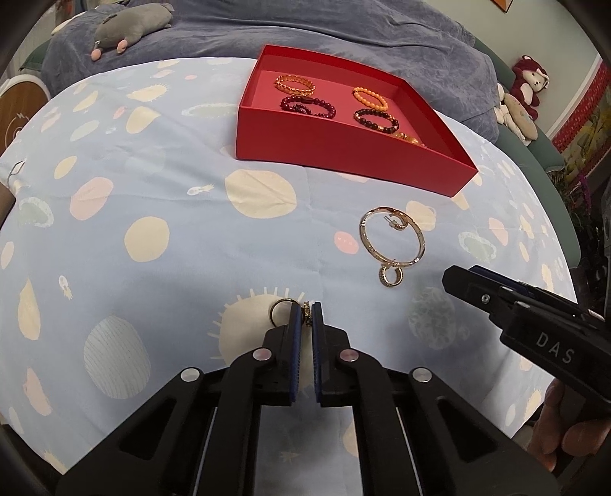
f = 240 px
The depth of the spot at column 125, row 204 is 135 mm.
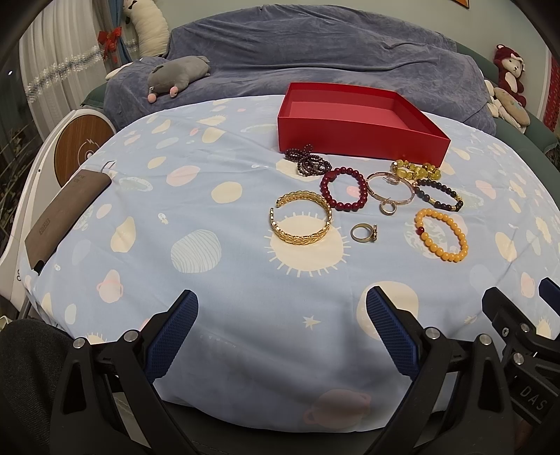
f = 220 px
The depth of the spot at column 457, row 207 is 190 mm.
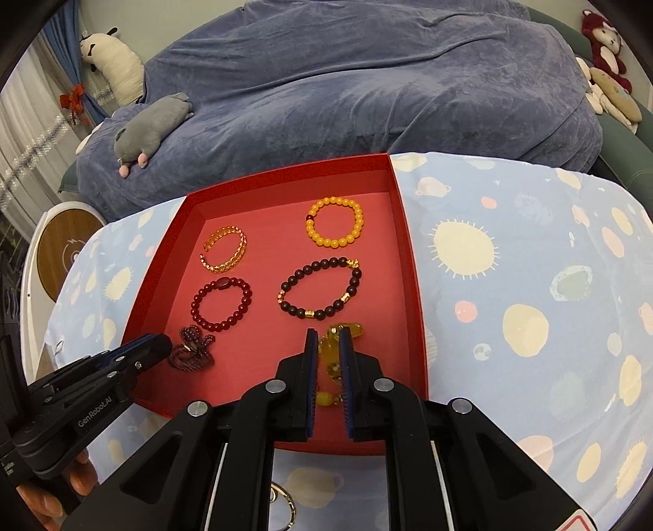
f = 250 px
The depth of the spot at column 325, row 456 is 138 mm.
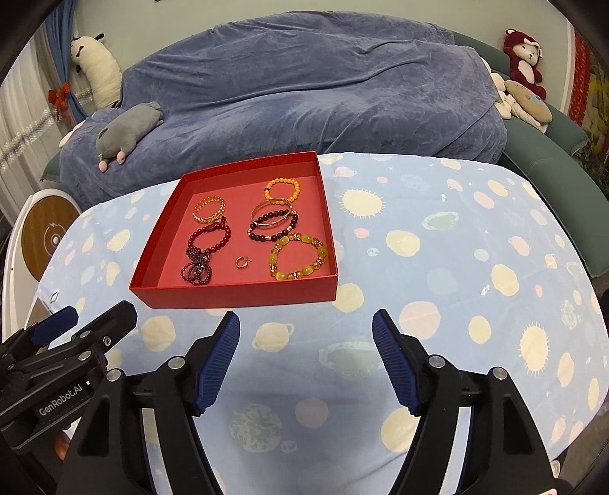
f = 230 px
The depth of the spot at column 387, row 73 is 850 mm.
